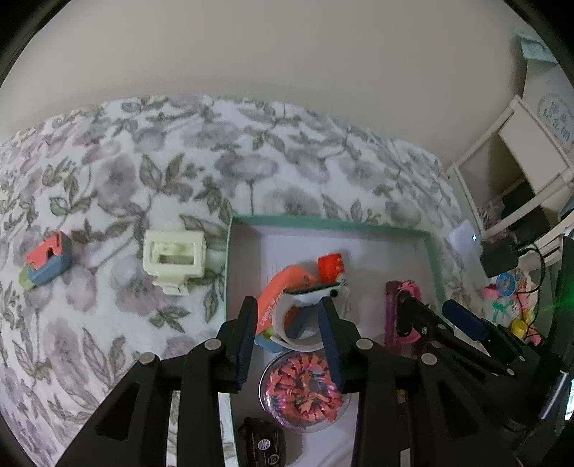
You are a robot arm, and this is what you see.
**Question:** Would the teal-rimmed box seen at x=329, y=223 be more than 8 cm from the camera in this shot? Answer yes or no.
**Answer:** Yes.

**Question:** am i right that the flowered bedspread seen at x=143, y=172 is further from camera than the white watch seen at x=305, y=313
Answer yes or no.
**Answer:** Yes.

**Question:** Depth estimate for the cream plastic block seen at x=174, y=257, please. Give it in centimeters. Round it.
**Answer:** Around 18 cm.

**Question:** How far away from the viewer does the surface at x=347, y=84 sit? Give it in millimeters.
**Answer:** Around 283 mm.

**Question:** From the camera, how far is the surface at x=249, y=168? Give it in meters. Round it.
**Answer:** Around 0.24 m.

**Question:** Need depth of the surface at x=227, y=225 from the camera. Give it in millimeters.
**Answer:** Around 206 mm.

